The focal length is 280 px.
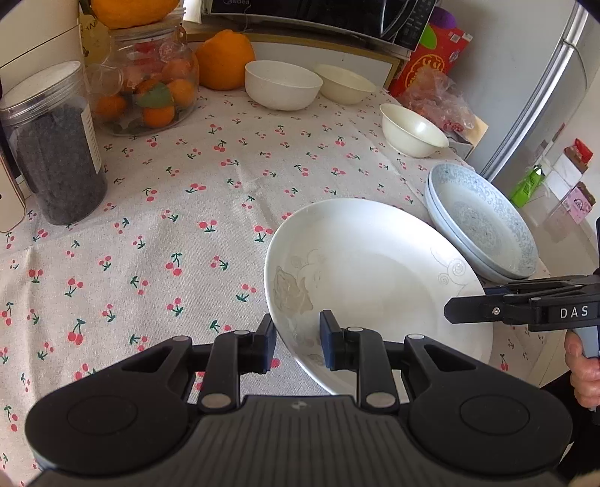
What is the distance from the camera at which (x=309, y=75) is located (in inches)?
13.67

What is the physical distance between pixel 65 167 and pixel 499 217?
0.468m

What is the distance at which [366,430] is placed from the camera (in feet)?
0.160

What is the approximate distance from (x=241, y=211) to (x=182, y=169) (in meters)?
0.076

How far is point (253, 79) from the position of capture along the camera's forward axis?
0.294m

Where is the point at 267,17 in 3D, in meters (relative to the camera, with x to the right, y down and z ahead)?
(-0.045, -0.360, 0.306)

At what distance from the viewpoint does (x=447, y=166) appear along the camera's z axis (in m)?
0.300

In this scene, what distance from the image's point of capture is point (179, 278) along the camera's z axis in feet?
0.570

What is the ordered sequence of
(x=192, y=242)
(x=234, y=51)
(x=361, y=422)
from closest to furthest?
1. (x=361, y=422)
2. (x=192, y=242)
3. (x=234, y=51)

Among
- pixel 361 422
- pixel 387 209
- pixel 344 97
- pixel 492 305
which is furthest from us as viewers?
pixel 344 97

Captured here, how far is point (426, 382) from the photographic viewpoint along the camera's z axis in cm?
6.5

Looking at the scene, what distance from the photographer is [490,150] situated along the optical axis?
0.696 meters

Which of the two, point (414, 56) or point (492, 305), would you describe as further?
point (414, 56)

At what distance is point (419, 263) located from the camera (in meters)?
0.213

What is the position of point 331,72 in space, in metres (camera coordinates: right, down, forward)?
(0.061, -0.326, 0.420)

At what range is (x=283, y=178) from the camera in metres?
0.257

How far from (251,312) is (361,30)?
20.20 inches

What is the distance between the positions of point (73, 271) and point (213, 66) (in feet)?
1.031

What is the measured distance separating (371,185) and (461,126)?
0.639m

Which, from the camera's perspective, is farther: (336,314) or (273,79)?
(273,79)

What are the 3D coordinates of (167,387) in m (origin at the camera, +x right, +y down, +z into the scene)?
(-0.034, 0.034, 0.060)

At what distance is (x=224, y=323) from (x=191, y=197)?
0.109 m

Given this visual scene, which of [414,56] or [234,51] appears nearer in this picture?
[234,51]
